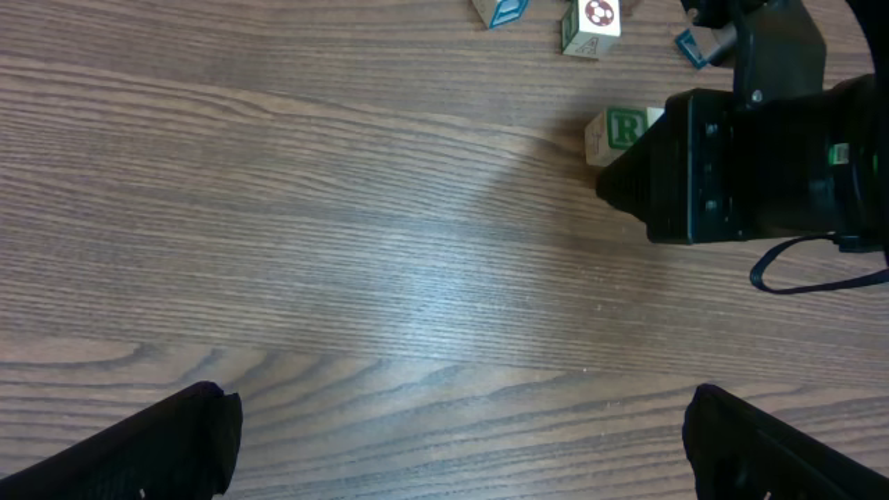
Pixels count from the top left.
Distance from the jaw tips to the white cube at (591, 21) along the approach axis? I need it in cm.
Close to 27.3cm.
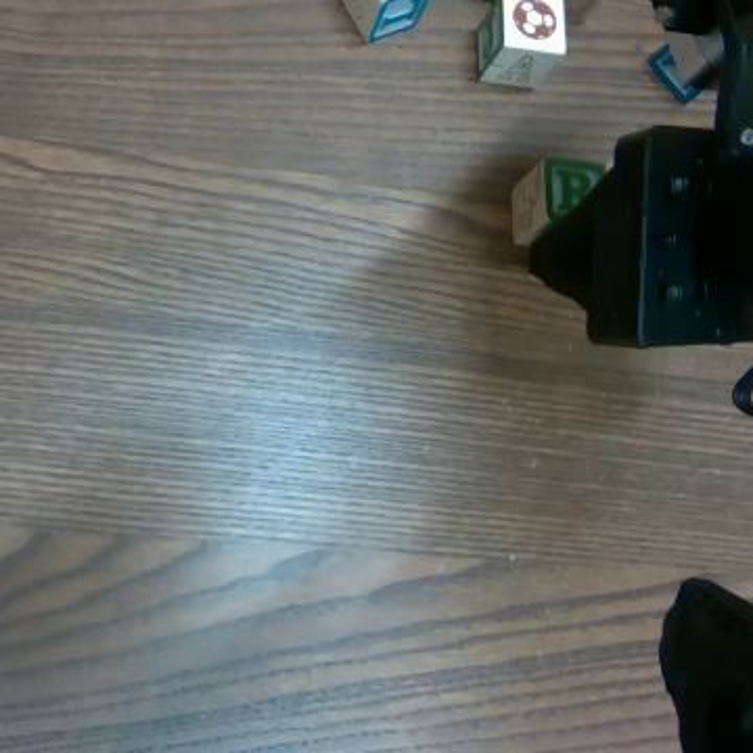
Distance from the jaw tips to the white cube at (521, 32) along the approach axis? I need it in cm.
Close to 27.3cm.
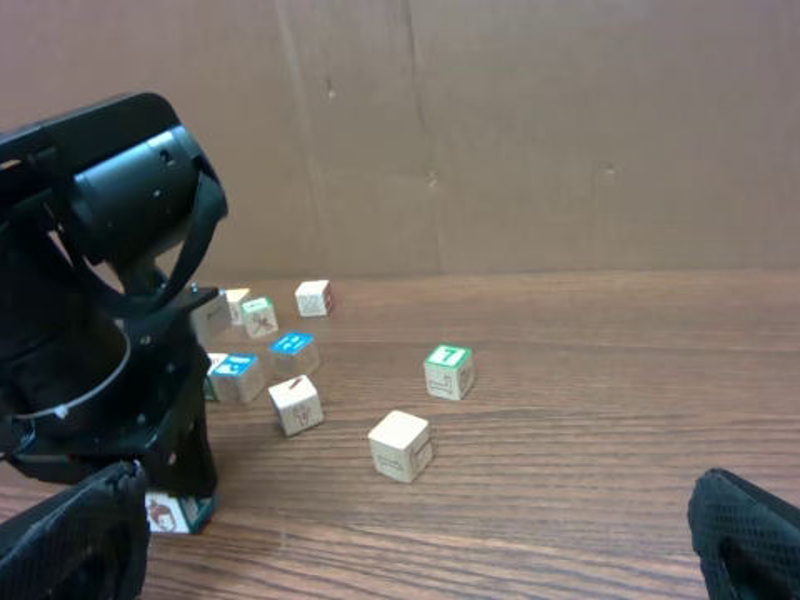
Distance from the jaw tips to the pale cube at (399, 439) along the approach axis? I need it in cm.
Close to 20.5cm.
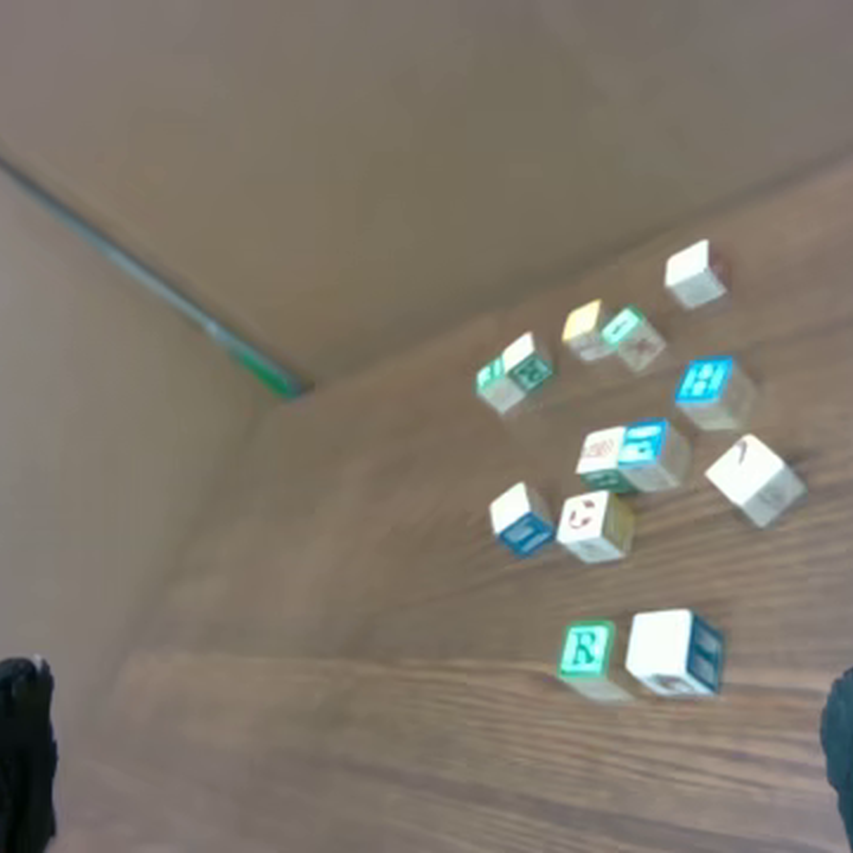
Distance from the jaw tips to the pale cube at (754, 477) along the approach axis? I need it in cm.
Close to 26.3cm.
